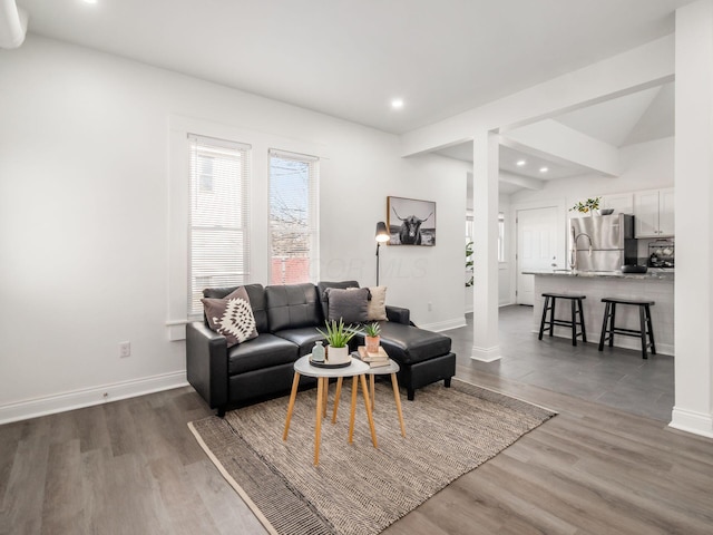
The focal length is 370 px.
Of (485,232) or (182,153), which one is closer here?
(182,153)

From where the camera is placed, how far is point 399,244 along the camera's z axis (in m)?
5.27

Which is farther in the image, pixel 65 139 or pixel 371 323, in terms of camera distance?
pixel 371 323

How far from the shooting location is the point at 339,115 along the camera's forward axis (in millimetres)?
4465

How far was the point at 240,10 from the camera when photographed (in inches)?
100.0

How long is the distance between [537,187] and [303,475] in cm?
794

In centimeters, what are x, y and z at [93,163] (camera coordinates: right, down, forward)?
(-215, -85, 299)

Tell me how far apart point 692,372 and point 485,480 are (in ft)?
5.77

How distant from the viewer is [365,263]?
4.88m

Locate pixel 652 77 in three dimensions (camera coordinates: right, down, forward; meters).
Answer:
(2.38, -1.53, 2.94)

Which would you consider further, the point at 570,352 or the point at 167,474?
the point at 570,352

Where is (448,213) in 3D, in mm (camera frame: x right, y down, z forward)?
(1509, -887, 6004)

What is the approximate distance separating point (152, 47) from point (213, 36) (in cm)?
58

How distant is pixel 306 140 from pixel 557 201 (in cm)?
609

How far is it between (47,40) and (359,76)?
98.5 inches

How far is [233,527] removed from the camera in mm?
1645

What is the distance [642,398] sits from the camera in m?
3.07

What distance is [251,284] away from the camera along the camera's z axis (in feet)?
12.0

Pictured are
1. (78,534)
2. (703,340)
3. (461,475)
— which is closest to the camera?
(78,534)

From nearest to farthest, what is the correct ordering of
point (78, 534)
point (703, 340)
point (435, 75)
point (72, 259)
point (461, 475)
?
point (78, 534) → point (461, 475) → point (703, 340) → point (72, 259) → point (435, 75)

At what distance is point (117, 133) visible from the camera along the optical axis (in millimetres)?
3092

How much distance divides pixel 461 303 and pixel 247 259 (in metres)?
3.85

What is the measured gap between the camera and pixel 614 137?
6.23 metres
